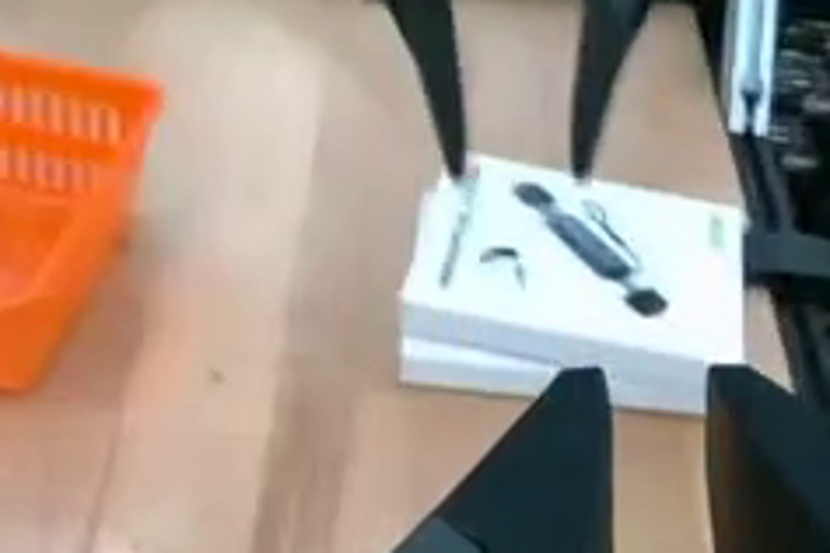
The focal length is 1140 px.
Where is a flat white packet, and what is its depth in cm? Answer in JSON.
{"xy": [572, 292], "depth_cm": 38.8}
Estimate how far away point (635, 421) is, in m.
0.395
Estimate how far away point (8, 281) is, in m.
0.394
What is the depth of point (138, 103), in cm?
40.0
